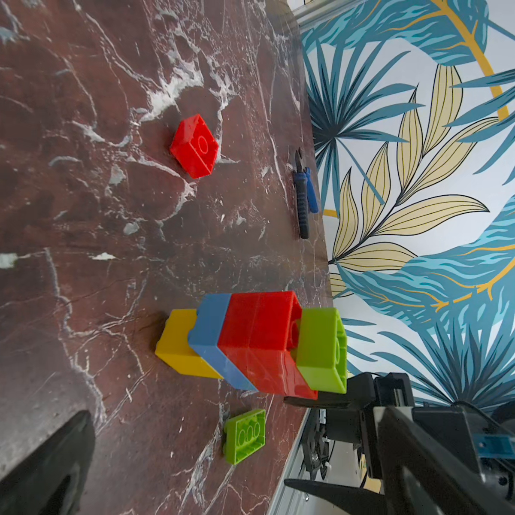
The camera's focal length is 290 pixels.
In the left-right direction, how far is the part-built carrot near <249, 343> from the fingers, in millimetres? Answer in a sentence.

With respect to the gripper tips, the lateral displacement of the part-built carrot near <249, 343> is 6 mm to the right.

What forward distance along the gripper's pointing direction separates the fingertips from the part-built carrot near <249, 343>, in millimetres? Answer in a sentence.

Along where the gripper points, the separation between its tips and the part-built carrot near <249, 343> is 51 mm.

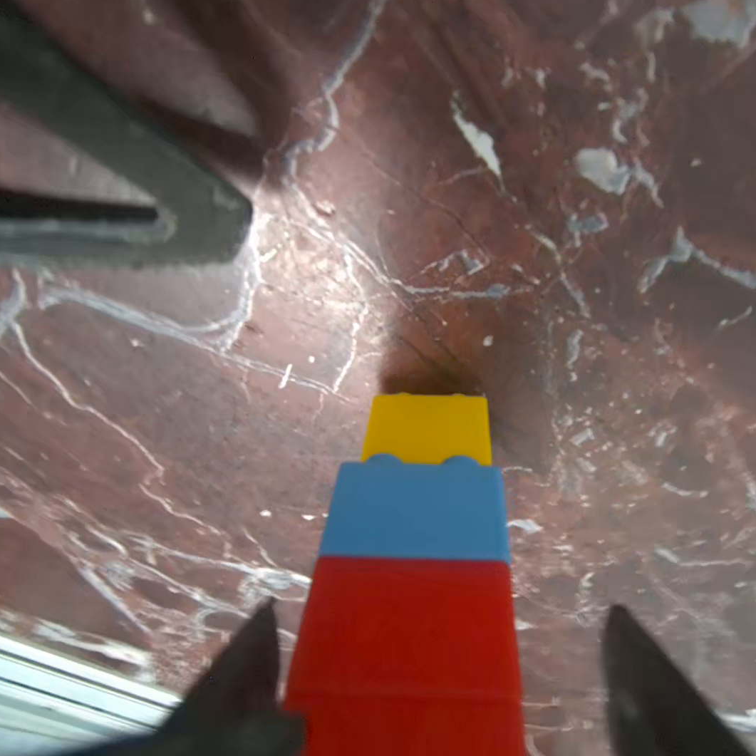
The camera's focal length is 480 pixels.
In the left-right direction, how far is the pale sheen near <299, 246> from the fingers, in millimetres? Answer in a sentence.

With respect to the gripper tips, the lateral displacement of the pale sheen near <299, 246> is 35 mm to the left.

What forward distance along the gripper's pointing direction separates the fingertips from the pale sheen near <299, 246>, in millimetres? Answer in a sentence.

Along where the gripper points, the separation between its tips and the pale sheen near <299, 246> is 53 mm.

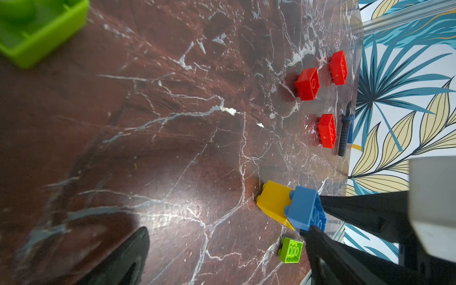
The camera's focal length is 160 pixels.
In the left-right direction, how far is the yellow brick near <272, 199> from the fingers, in millimetres? Answer in a sentence.

With respect to the gripper tips, the lateral displacement of the yellow brick near <272, 199> is 50 mm to the right.

What forward distance along the gripper's pointing direction separates the fingertips from the yellow brick near <272, 199>, in millimetres? Answer in a sentence.

Along where the gripper points, the separation between its tips and the yellow brick near <272, 199> is 69 mm.

